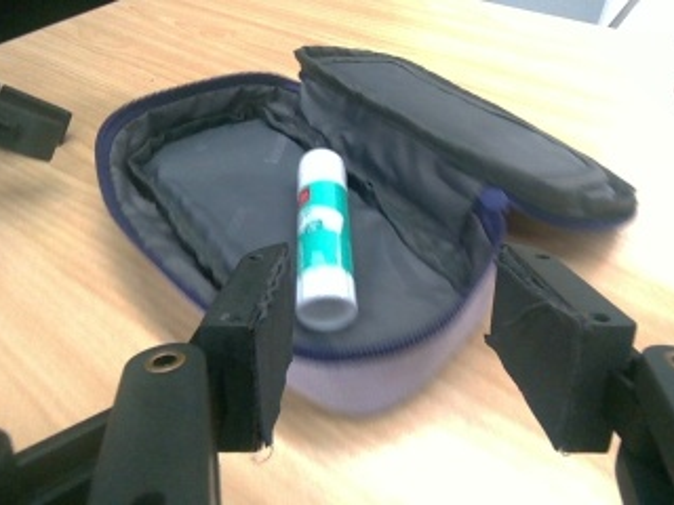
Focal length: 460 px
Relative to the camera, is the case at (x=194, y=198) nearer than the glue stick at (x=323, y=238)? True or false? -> False
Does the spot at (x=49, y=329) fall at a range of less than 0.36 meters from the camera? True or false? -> True
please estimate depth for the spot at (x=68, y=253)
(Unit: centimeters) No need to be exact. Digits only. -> 25
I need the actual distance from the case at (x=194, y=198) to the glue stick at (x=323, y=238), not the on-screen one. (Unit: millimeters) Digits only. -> 93
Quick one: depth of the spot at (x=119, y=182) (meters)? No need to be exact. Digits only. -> 0.24
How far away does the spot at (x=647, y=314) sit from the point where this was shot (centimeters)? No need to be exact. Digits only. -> 20
